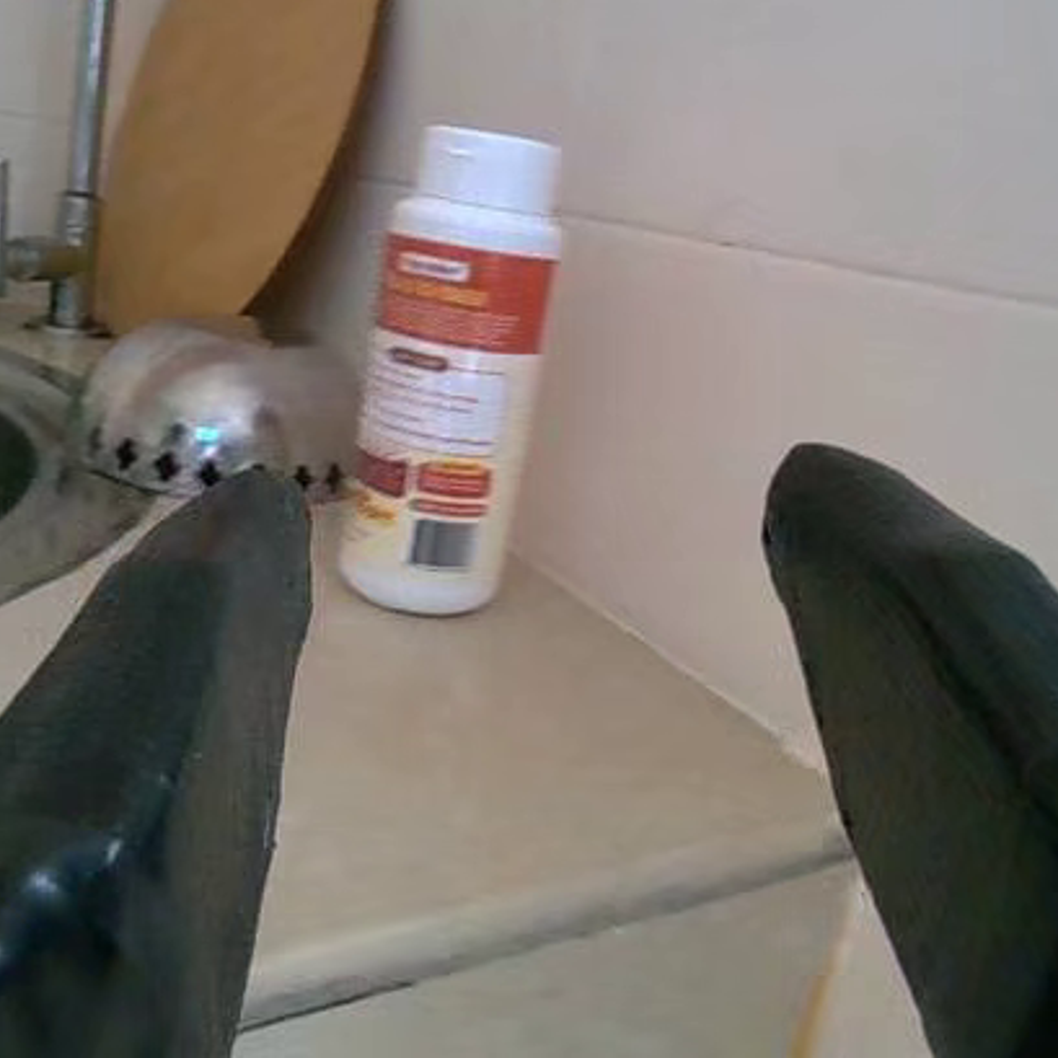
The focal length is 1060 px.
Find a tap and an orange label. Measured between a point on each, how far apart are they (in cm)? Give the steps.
Tap: at (55, 257), depth ≈ 58.7 cm
Orange label: at (459, 296), depth ≈ 28.8 cm
Offset in the image plane ≈ 23.1 cm
Depth offset = 58.7 - 28.8 = 29.9 cm
Total distance = sqrt(offset in the image plane^2 + depth offset^2) = sqrt(23.1^2 + 29.9^2) = 37.8 cm
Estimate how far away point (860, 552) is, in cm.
8.2
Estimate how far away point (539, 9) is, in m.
0.38
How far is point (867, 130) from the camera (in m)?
0.26
